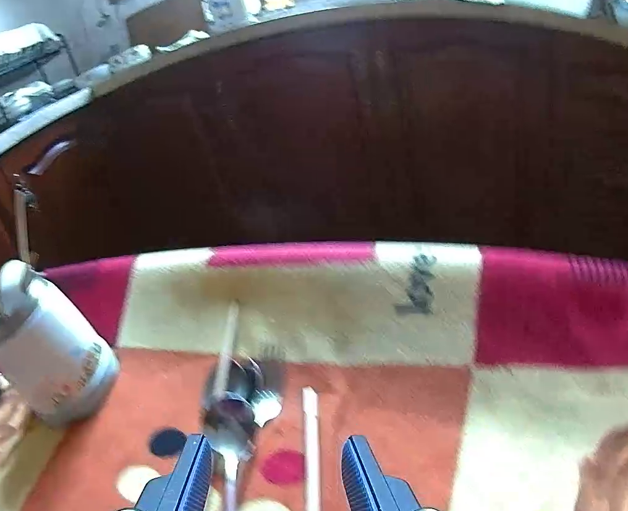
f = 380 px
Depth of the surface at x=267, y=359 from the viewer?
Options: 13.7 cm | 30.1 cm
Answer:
30.1 cm
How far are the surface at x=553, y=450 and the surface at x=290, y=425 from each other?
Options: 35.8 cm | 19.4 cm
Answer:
19.4 cm
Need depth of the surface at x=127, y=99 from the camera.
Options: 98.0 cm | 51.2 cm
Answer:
98.0 cm
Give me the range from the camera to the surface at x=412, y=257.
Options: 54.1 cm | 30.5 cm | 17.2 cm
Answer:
30.5 cm
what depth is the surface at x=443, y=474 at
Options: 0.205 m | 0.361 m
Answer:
0.205 m
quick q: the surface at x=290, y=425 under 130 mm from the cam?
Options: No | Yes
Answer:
No
